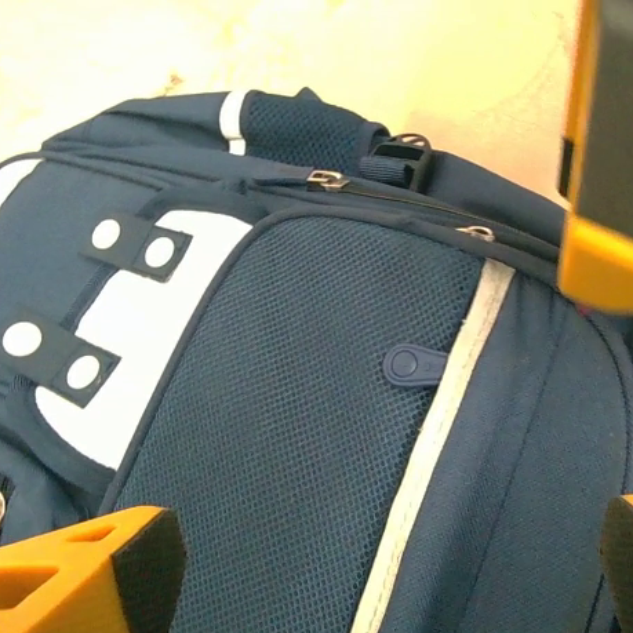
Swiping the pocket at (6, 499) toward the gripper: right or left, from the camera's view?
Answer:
right
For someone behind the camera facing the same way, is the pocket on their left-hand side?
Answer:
yes
